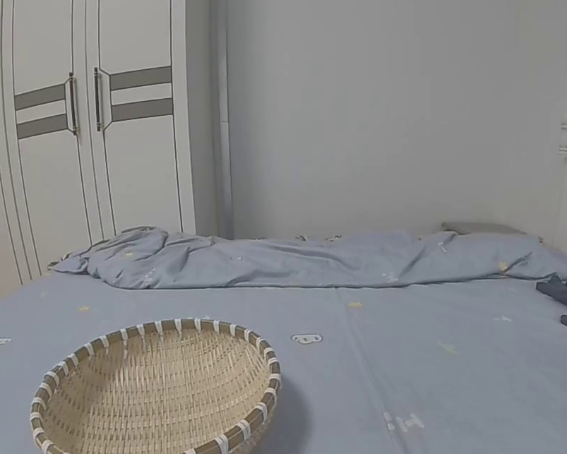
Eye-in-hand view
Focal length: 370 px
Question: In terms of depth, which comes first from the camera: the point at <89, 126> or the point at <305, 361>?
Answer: the point at <305, 361>

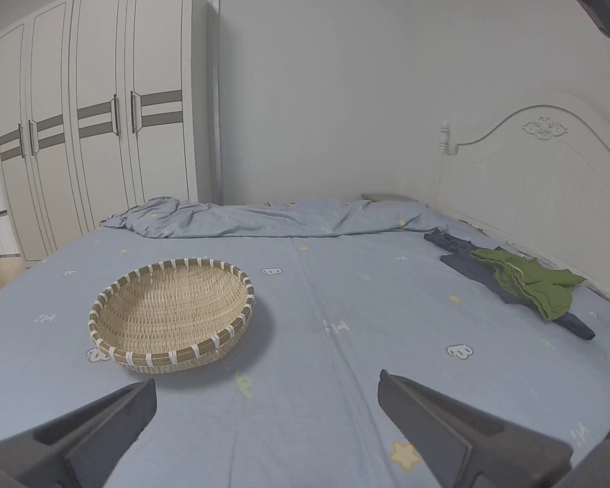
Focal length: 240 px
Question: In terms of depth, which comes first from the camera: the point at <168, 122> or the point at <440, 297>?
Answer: the point at <440, 297>

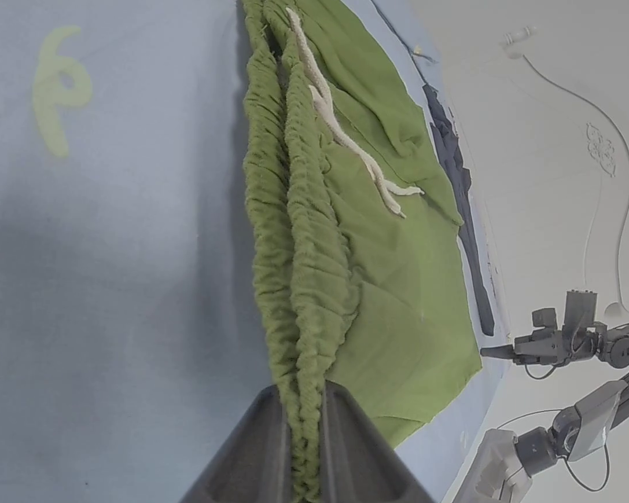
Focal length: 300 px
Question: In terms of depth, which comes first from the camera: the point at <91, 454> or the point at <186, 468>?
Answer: the point at <91, 454>

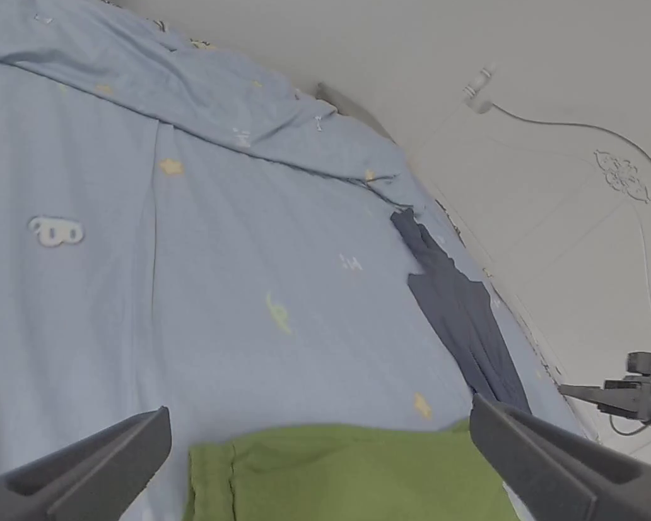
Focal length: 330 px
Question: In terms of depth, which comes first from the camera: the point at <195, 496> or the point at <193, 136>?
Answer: the point at <195, 496>

